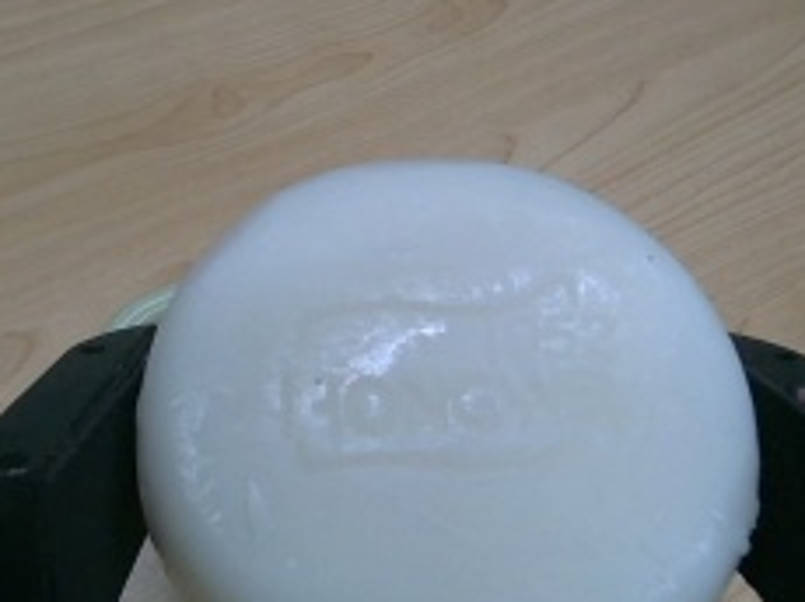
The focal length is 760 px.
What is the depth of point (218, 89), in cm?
26.0
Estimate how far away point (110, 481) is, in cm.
7.7
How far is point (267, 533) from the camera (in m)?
0.070
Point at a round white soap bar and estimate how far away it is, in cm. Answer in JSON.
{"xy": [449, 432], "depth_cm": 7.3}
